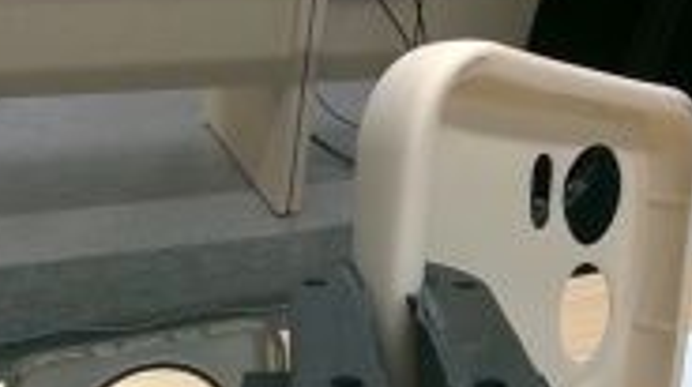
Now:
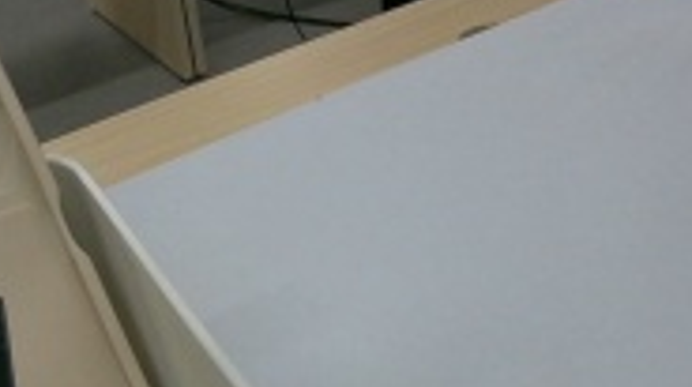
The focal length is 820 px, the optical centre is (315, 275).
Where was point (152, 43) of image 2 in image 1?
[254, 169]
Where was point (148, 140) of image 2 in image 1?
hidden
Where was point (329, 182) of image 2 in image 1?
out of view
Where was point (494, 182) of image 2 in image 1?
out of view
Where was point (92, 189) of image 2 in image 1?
out of view
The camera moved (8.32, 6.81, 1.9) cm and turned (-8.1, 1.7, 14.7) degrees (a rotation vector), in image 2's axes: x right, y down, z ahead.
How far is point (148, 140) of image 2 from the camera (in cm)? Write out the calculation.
In image 1: hidden, so can't triangulate
Depth ~ 47.3 cm
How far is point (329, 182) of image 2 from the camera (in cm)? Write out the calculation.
In image 1: out of view, so can't triangulate
Depth ~ 39.3 cm
